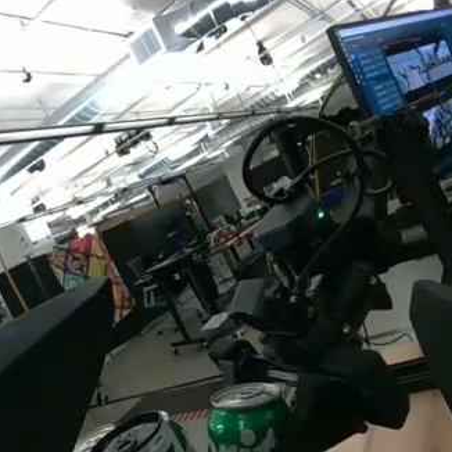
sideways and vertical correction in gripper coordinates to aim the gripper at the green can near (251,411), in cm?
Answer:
It's 1.0 centimeters right and 19.2 centimeters down in the gripper's frame.
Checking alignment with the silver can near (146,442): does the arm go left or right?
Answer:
Going by the photo, left.
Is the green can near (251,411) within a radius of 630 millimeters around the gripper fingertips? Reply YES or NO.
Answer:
YES
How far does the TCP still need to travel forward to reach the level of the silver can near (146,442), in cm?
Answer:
Estimated 10.9 centimeters.
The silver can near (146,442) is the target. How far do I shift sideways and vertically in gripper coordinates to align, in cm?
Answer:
Move 5.6 centimeters left and 16.2 centimeters down.
